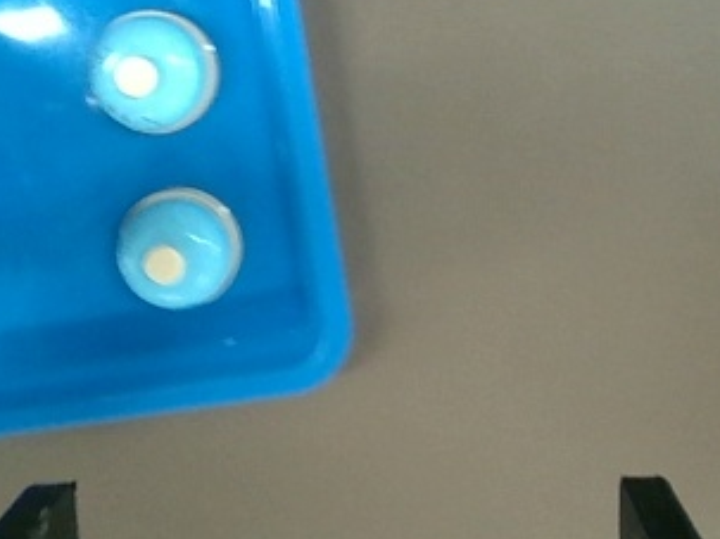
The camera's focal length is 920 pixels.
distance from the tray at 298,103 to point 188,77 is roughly 6 cm
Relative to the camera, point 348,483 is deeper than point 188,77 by 9 cm.
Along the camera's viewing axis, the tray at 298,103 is 46 cm out.
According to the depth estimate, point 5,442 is 56 cm from the camera.
